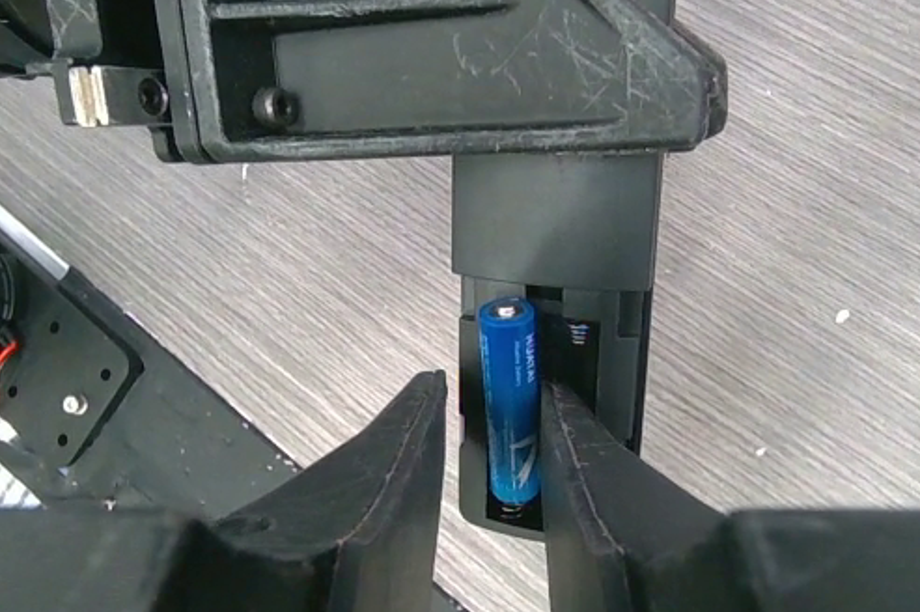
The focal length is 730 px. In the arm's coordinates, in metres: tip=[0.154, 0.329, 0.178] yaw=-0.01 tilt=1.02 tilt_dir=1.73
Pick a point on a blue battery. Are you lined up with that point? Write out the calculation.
Blue battery: at (510, 318)
Going straight down, the gripper lands at: (489, 397)
Gap right in the image ~ 0.009 m
Gap up in the image ~ 0.014 m
Image right, in the arm's axes = (cos(yaw), sin(yaw)) = (cos(-0.01), sin(-0.01)) = (1.000, -0.010)
Image up, in the arm's axes = (-sin(yaw), cos(yaw)) = (0.010, 1.000)
Move = gap right * image right + gap up * image up = 0.009 * (1.000, -0.010) + 0.014 * (0.010, 1.000) = (0.009, 0.014) m
New position = tip + move = (0.154, 0.329) + (0.009, 0.014) = (0.163, 0.343) m
Length of the move = sqrt(0.009**2 + 0.014**2) = 0.017 m
Lined up (within 0.02 m)? 0.017 < 0.02, so yes
